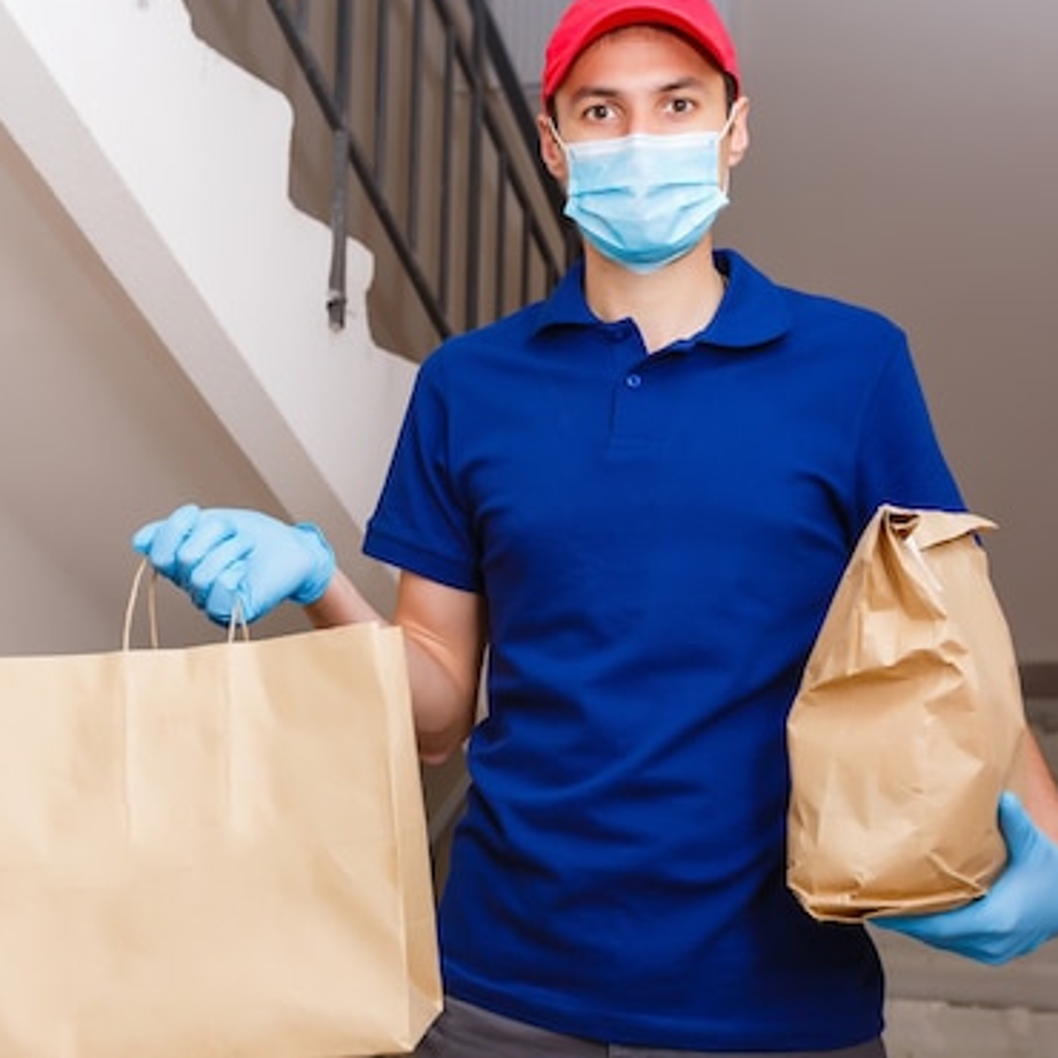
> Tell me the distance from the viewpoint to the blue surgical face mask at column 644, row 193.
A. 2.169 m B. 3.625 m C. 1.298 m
A
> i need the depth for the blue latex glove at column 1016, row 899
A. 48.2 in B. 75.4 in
B
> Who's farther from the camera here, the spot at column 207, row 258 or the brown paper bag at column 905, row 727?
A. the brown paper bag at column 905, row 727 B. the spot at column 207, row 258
B
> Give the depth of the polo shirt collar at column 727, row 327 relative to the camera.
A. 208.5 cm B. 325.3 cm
A
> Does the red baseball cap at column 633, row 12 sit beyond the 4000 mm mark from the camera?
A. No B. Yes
A
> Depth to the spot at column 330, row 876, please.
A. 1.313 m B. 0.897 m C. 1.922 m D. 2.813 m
C
